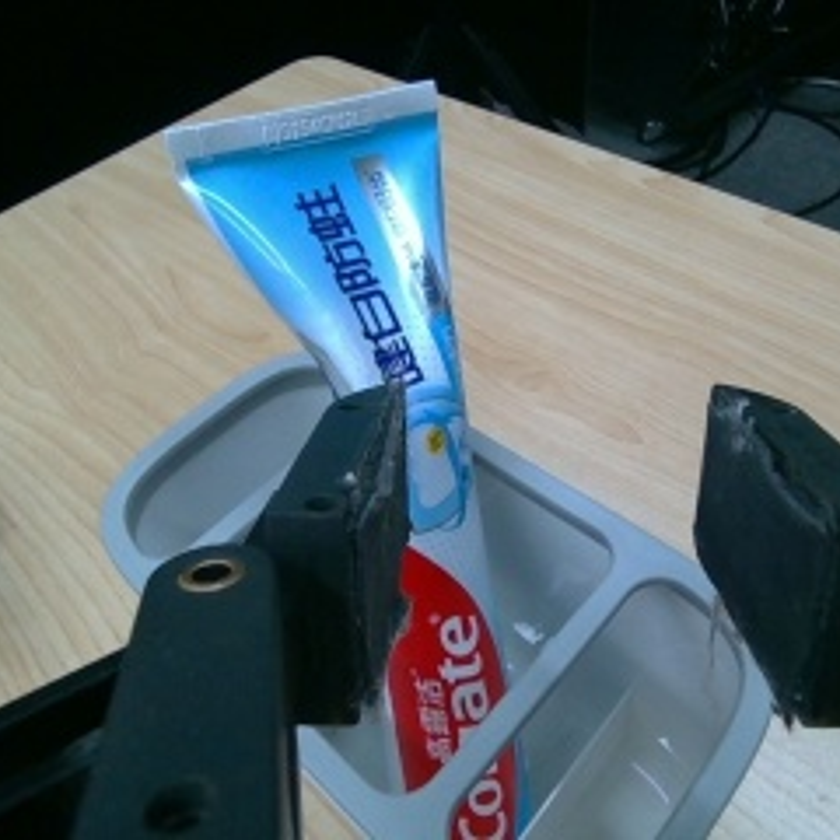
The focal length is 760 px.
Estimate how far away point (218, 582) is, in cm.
6.8
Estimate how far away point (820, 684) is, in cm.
7.7
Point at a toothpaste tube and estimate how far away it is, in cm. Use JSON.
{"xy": [309, 183], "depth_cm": 14.3}
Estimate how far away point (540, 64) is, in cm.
156.5
